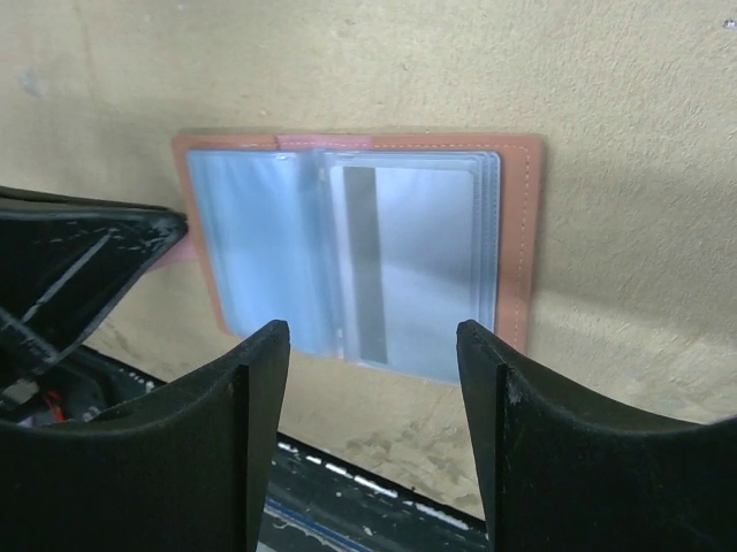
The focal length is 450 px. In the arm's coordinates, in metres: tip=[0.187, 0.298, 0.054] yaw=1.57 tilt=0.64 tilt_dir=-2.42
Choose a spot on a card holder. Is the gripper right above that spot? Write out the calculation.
Card holder: at (366, 247)
Spot straight below the gripper: (413, 287)
Offset right in the image ≈ -0.020 m
Offset up in the image ≈ 0.014 m
Image right, in the arm's axes = (cos(yaw), sin(yaw)) = (cos(1.57), sin(1.57)) = (0.001, 1.000)
Image up, in the arm's axes = (-sin(yaw), cos(yaw)) = (-1.000, 0.001)
Move = offset right * image right + offset up * image up = -0.020 * (0.001, 1.000) + 0.014 * (-1.000, 0.001) = (-0.014, -0.020) m
Target = tip + move = (0.187, 0.298) + (-0.014, -0.020) = (0.173, 0.278) m
Length of the move = sqrt((-0.014)^2 + (-0.020)^2) = 0.024 m
Lined up (within 0.02 m)? 0.024 >= 0.02, so no
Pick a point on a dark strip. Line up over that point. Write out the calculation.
Dark strip: at (362, 207)
Spot straight below the gripper: (413, 287)
Offset right in the image ≈ -0.021 m
Offset up in the image ≈ 0.030 m
Image right, in the arm's axes = (cos(yaw), sin(yaw)) = (cos(1.57), sin(1.57)) = (0.001, 1.000)
Image up, in the arm's axes = (-sin(yaw), cos(yaw)) = (-1.000, 0.001)
Move = offset right * image right + offset up * image up = -0.021 * (0.001, 1.000) + 0.030 * (-1.000, 0.001) = (-0.030, -0.021) m
Target = tip + move = (0.187, 0.298) + (-0.030, -0.021) = (0.157, 0.277) m
Length of the move = sqrt((-0.030)^2 + (-0.021)^2) = 0.037 m
Already lined up (within 0.02 m)? 0.037 >= 0.02, so no
